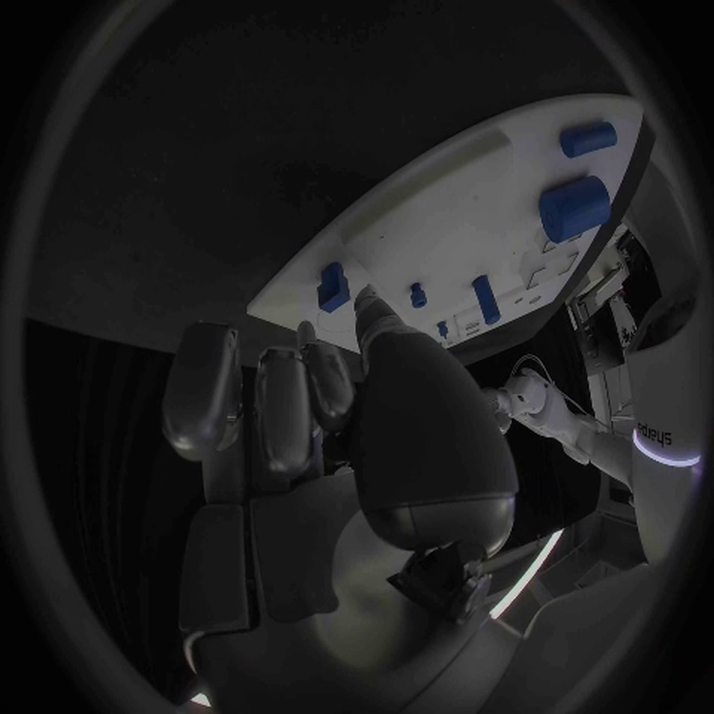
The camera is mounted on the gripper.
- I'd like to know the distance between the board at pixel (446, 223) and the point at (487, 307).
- 8.8 cm
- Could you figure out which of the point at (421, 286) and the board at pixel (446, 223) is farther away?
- the point at (421, 286)
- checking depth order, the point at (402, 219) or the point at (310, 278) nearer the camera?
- the point at (402, 219)
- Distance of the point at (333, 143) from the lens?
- 7.6 cm
